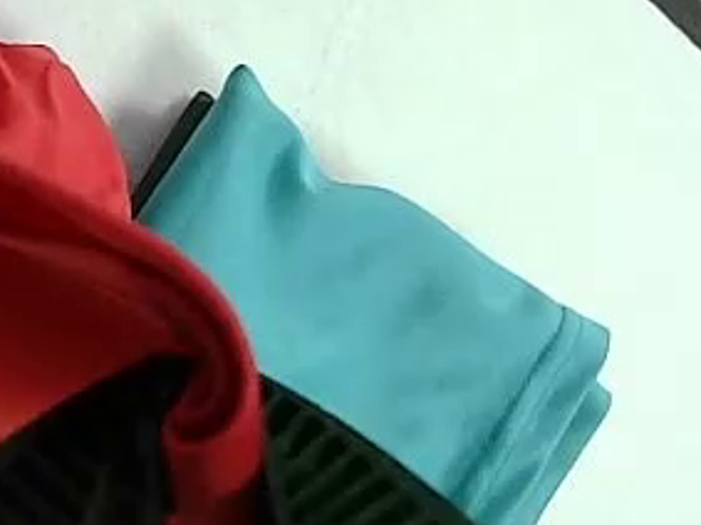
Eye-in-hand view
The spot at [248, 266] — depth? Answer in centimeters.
32.8 cm

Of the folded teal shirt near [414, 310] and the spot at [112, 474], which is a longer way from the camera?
the folded teal shirt near [414, 310]

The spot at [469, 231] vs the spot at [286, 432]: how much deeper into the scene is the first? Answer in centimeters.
30.1 cm

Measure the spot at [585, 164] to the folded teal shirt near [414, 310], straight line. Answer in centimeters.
13.1 cm

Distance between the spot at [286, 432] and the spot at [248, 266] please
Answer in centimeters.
20.8 cm

